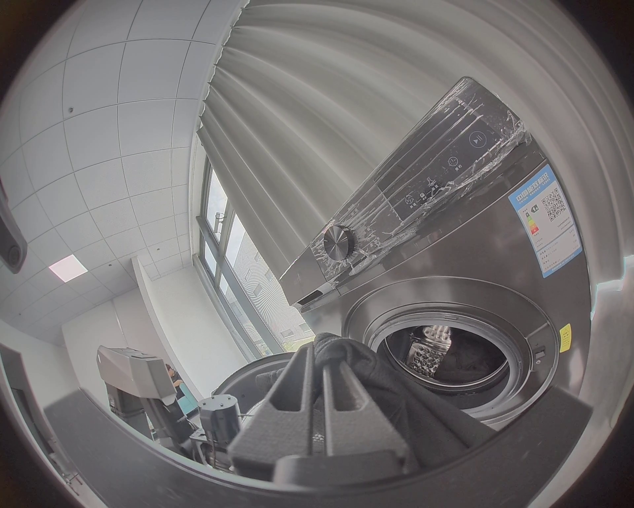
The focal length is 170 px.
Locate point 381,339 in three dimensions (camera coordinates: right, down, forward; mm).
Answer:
(131, 174, 316)

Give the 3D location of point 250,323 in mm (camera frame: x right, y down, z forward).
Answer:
(-1183, 1235, 2799)

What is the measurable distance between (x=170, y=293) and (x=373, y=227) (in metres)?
4.164

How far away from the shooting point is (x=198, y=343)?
267.7cm

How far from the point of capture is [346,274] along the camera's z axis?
0.303m

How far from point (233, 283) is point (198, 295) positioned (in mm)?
1398

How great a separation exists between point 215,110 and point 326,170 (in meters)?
1.378

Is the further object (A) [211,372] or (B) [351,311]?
(A) [211,372]

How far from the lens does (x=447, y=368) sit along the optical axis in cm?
41.0

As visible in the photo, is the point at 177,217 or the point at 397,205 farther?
the point at 177,217

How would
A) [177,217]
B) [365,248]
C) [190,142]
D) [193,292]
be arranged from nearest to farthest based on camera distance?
[365,248], [190,142], [177,217], [193,292]

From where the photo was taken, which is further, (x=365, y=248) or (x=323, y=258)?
(x=323, y=258)

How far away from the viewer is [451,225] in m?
0.169

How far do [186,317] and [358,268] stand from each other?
389.0cm

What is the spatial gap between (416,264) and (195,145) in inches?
101.48

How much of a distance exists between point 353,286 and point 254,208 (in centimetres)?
100.6

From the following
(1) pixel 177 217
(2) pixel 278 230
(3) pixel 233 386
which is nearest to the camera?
(3) pixel 233 386

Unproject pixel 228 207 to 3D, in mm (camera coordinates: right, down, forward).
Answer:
(-1088, -566, 1929)

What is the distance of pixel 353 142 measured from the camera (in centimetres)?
68.1

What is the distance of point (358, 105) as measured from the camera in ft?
1.783

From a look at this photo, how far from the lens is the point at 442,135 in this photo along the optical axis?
14.0cm

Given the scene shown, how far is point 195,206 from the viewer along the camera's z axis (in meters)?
2.437

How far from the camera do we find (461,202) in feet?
0.497
